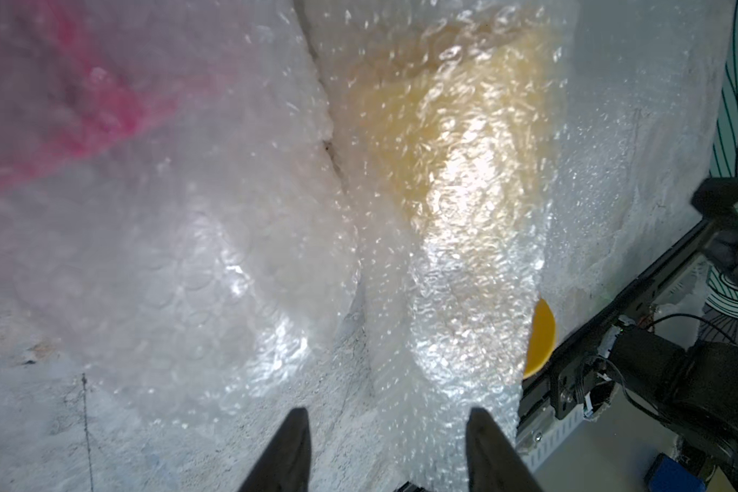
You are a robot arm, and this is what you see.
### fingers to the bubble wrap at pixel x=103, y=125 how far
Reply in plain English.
Something like 9 cm.

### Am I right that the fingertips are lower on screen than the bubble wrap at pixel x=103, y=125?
Yes.

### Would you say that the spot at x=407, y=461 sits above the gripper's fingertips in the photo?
No.

